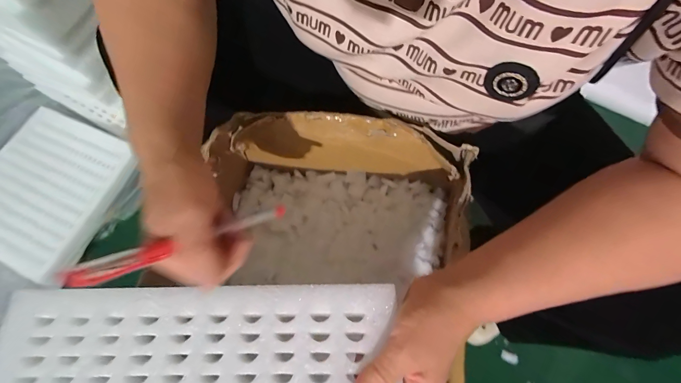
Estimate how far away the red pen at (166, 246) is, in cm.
22.4
